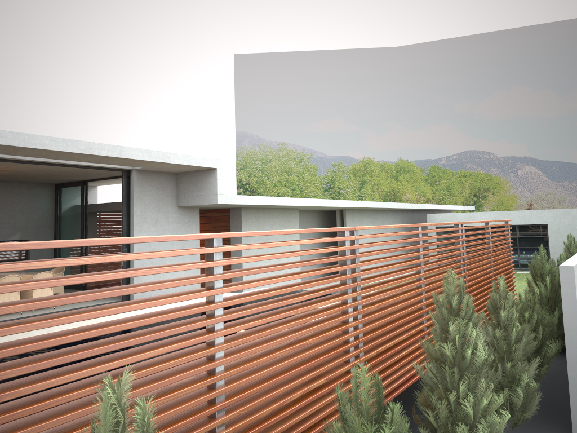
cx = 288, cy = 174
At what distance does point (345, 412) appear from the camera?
9.94 feet

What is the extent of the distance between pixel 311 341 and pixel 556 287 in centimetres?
659

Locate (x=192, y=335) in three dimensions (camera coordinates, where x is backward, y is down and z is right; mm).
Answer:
(-2967, 959, -569)

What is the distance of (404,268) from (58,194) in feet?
43.1

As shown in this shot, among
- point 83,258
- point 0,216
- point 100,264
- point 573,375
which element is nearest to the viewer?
point 83,258

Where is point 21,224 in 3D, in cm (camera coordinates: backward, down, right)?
(-1486, 149, -798)

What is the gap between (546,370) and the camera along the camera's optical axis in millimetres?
7375

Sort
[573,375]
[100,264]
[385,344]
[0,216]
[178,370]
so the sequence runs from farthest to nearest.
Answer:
[100,264]
[0,216]
[573,375]
[385,344]
[178,370]

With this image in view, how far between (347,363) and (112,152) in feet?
24.6

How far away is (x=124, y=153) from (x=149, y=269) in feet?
27.5

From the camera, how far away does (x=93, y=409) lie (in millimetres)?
2319

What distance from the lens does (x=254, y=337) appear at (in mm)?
3319

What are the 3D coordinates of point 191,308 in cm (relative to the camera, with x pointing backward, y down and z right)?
(-292, 78, -57)

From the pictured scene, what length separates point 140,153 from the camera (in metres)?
10.8

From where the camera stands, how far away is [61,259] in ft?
7.60

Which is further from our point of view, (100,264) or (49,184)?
(100,264)

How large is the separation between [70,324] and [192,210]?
5.14 metres

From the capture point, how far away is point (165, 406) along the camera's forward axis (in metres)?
2.77

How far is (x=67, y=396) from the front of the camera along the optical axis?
7.28ft

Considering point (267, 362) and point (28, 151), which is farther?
point (28, 151)

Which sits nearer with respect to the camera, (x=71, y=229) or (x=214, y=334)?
(x=214, y=334)

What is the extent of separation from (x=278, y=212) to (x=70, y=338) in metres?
15.2

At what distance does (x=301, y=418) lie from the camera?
12.1ft
